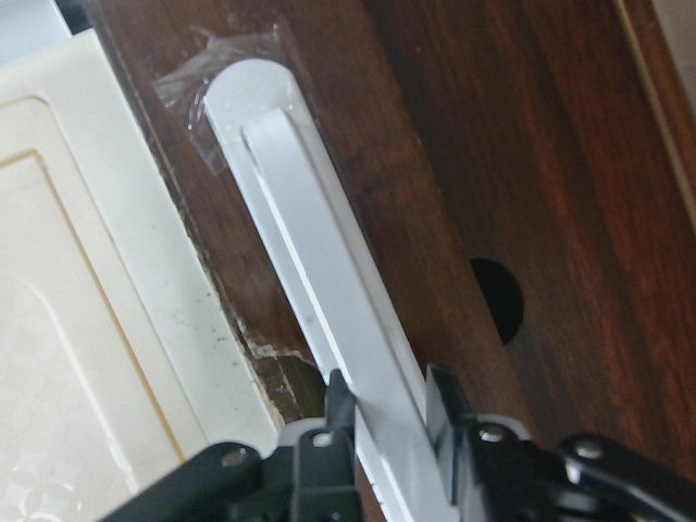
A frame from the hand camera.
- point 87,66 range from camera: 18.7 cm
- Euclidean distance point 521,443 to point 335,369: 6.6 cm
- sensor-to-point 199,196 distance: 18.3 cm
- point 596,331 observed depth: 21.2 cm
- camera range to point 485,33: 19.9 cm
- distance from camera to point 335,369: 15.8 cm
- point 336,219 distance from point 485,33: 10.7 cm
